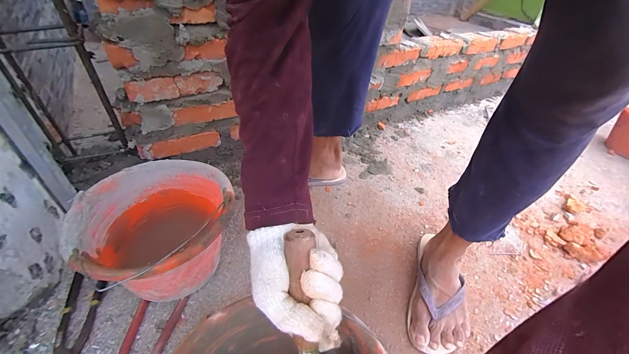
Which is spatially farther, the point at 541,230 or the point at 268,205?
the point at 541,230

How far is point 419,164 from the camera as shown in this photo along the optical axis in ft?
2.843

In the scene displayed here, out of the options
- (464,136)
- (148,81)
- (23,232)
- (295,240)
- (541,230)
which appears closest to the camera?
(295,240)

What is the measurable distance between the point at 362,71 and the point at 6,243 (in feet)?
2.040

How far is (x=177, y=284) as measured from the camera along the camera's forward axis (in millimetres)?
422

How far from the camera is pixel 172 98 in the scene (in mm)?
591

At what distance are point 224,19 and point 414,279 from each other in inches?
26.20

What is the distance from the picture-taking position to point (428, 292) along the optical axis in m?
0.490

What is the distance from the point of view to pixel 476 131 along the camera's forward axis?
1084 mm

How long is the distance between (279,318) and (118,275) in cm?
23.4

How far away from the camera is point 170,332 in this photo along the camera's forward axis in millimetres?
433

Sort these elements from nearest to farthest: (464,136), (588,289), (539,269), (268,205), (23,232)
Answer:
(588,289)
(268,205)
(23,232)
(539,269)
(464,136)

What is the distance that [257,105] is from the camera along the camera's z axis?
0.263 m

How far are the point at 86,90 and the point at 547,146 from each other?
1360 mm

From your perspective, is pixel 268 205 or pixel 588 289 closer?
pixel 588 289

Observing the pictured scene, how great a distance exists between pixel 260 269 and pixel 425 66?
0.991 meters

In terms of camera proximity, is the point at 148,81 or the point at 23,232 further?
the point at 148,81

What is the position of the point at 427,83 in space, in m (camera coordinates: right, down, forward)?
(0.443, -0.365, 1.045)

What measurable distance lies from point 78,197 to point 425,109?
115.2 cm

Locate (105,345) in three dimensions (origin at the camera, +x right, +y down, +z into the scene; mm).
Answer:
(-324, 263, 416)

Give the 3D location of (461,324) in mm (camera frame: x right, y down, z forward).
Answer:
(262, 264, 478)

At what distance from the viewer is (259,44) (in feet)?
0.815

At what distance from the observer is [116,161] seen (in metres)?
0.627
